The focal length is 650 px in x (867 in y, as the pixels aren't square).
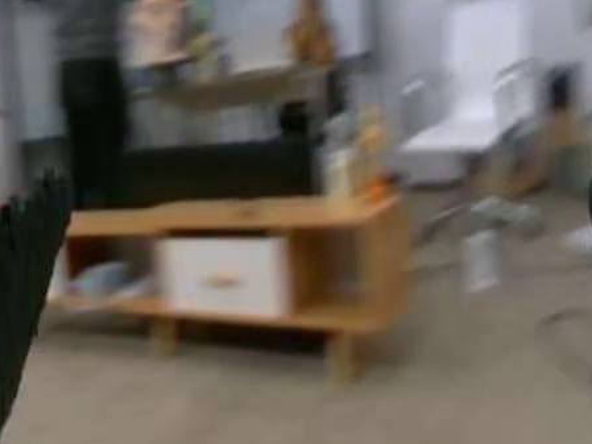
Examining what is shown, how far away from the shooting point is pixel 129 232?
2150 millimetres

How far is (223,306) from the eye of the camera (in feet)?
6.632

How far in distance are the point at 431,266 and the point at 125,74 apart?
5.201ft

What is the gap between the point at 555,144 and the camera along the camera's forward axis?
3.874 metres

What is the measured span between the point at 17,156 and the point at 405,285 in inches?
116.91

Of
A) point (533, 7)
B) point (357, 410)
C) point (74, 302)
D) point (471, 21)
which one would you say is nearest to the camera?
point (357, 410)

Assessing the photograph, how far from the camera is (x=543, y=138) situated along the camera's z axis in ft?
12.885

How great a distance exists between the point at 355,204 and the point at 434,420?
523 millimetres

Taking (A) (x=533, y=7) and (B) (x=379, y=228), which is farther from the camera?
(A) (x=533, y=7)

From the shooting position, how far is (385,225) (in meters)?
1.872

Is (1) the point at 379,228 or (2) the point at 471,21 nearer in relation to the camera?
(1) the point at 379,228

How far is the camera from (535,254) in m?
2.821

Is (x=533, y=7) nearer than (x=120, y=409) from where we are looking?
No

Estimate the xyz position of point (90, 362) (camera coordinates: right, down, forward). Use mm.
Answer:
(-734, 376, 2267)

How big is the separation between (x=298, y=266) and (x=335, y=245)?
168 millimetres

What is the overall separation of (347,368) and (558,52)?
3063 millimetres

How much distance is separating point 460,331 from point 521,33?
4.825ft

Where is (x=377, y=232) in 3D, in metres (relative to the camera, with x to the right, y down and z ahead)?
(0.231, 0.022, 1.831)

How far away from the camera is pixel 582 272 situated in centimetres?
257.4

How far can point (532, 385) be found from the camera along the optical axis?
1.778 m

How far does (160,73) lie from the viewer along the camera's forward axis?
11.620 feet

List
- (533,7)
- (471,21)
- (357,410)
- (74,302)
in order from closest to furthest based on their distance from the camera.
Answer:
(357,410)
(74,302)
(471,21)
(533,7)

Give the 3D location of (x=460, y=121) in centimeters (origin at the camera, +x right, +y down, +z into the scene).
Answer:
(83.1, -38.2, 325.1)
